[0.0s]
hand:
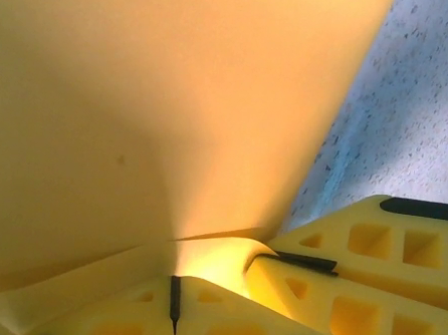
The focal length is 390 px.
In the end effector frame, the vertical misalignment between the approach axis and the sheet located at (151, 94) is 0.052 m up.
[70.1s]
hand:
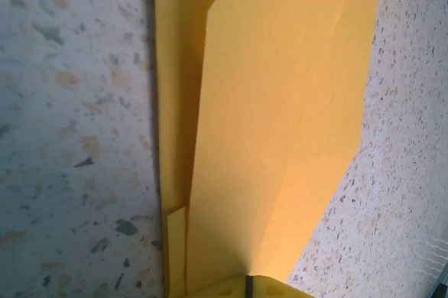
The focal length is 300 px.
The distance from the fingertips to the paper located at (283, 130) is 0.051 m.
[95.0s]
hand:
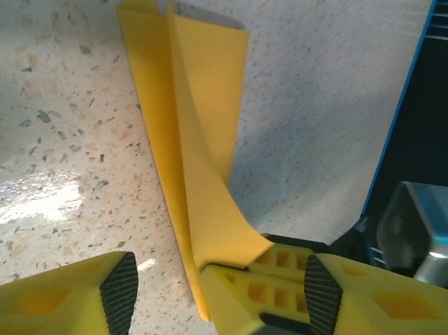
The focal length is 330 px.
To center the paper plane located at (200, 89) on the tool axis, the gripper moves 0.011 m to the left and 0.025 m up.
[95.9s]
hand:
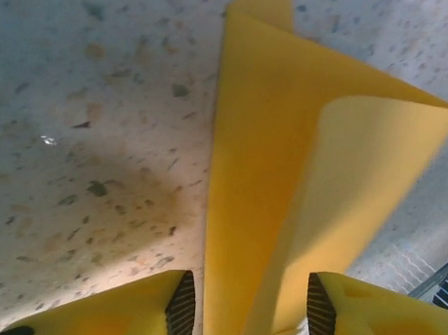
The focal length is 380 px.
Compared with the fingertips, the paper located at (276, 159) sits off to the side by 0.006 m to the right.
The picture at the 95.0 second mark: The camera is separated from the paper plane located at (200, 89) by 0.159 m.
